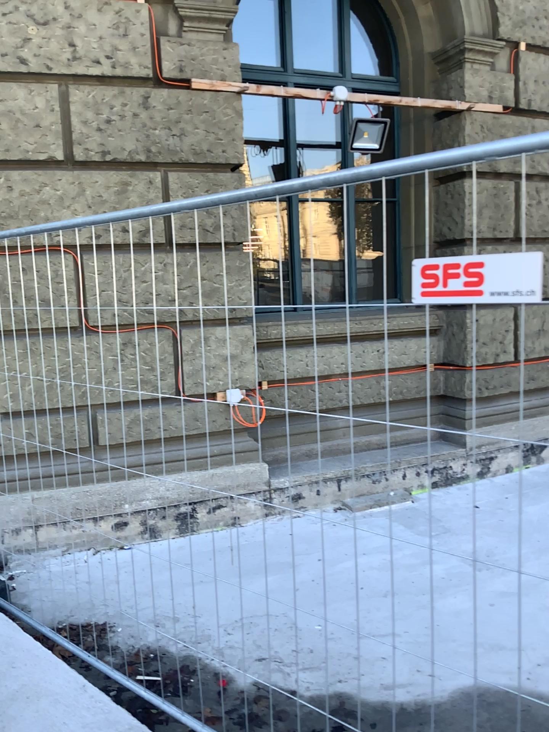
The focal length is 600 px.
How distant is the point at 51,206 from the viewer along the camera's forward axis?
3.72 metres

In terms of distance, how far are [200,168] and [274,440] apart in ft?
6.66

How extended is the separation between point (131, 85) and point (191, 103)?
38 cm

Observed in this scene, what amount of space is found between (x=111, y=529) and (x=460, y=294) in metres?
3.25

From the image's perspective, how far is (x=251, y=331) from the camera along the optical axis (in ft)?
8.45

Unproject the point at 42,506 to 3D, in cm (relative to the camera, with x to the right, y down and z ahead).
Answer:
(-145, 93, 381)

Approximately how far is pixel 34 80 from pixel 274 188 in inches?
109

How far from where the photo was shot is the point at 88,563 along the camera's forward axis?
3.54 m

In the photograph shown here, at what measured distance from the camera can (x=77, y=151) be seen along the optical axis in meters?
3.74

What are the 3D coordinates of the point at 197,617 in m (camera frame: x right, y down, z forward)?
(-0.39, 1.34, 3.12)

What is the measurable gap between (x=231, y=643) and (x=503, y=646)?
1261 millimetres

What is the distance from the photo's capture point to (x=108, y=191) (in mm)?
3803

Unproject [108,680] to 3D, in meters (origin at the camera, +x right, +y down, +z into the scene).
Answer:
(-0.70, 1.37, 2.56)

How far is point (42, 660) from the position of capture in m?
2.43

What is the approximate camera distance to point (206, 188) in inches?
156

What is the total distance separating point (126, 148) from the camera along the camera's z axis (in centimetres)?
381

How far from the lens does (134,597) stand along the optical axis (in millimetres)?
3295
